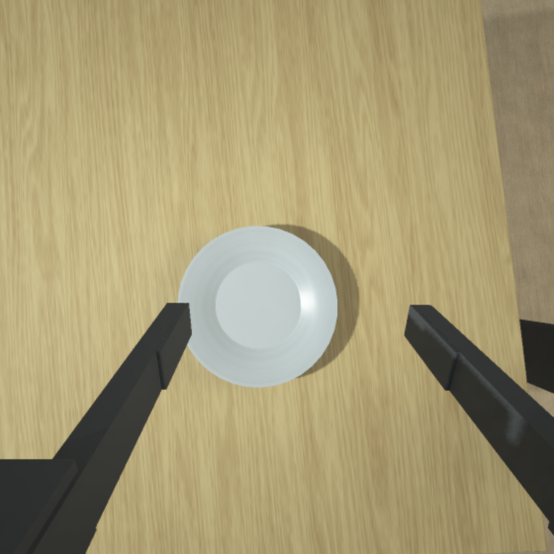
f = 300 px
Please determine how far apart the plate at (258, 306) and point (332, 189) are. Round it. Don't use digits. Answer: Fourteen centimetres
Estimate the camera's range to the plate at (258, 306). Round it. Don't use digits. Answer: Thirty-one centimetres
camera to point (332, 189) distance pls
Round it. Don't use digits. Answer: Thirty-one centimetres
